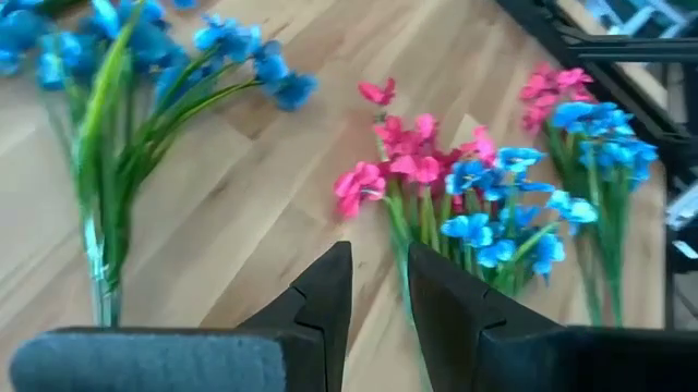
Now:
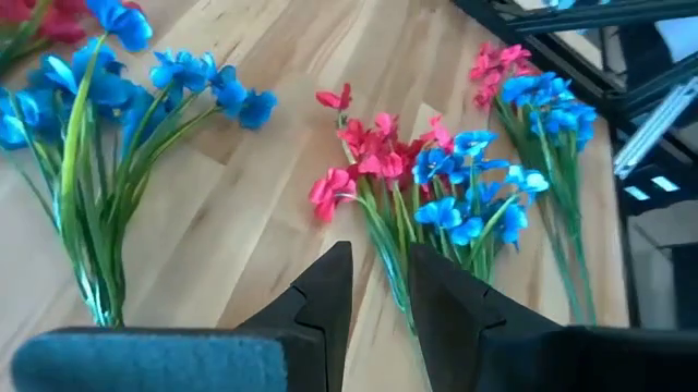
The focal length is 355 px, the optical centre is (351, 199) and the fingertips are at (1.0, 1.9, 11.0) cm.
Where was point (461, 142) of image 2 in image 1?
[505, 156]
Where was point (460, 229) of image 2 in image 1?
[489, 249]
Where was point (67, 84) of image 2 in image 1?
[110, 29]
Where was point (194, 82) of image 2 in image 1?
[237, 51]
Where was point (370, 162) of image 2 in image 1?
[403, 162]
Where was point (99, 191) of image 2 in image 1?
[122, 143]
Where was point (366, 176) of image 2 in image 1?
[397, 177]
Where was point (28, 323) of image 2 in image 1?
[28, 264]
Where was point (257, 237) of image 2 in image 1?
[273, 221]
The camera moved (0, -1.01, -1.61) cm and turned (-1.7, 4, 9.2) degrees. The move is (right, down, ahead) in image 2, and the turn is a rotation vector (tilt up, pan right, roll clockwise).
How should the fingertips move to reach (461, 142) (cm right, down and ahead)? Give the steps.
Same point in image 1: (505, 156)
Lens distortion: small
With the camera's turn undone = (505, 156) rotated by (1.7, -4, -9.2) degrees = (468, 125)
Parallax in y = 125 − 142 = -17 px
Pixels from centre = 125 − 199 = -74 px
Depth = (focal length × move down − pixels from centre × move ahead) ÷ parallax = (355 × (-1.01) − (-74) × (-1.61)) ÷ (-17) = (-358.55 − 119.14) ÷ (-17) = -477.69 ÷ (-17) = 28.1 cm
Right of the camera = (x − centre x) × depth ÷ focal length = (461 − 351) × 28.1 ÷ 355 = 8.7 cm
Down from the camera = (y − centre y) × depth ÷ focal length = (142 − 199) × 28.1 ÷ 355 = -4.5 cm
From the fingertips = (right, down, depth) − fingertips = (8.7, -4.5, 28.1) − (1.0, 1.9, 11.0) = (7.7, -6.4, 17.1) cm
Would closing now pinch that exact spot? no
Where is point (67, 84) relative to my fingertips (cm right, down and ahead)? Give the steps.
Same point in image 1: (110, 29)
Lens distortion: small
With the camera's turn undone = (110, 29) rotated by (1.7, -4, -9.2) degrees = (41, 52)
Parallax in y = 52 − 84 = -32 px
Pixels from centre = 52 − 199 = -147 px
Depth = (focal length × move down − pixels from centre × move ahead) ÷ parallax = (355 × (-1.01) − (-147) × (-1.61)) ÷ (-32) = (-358.55 − 236.67) ÷ (-32) = -595.22 ÷ (-32) = 18.6 cm
Right of the camera ≈ -15.1 cm
Down from the camera ≈ -6.1 cm
From the fingertips = (right, down, depth) − fingertips = (-15.1, -6.1, 18.6) − (1.0, 1.9, 11.0) = (-16.1, -8.0, 7.6) cm
Would closing now pinch that exact spot? no
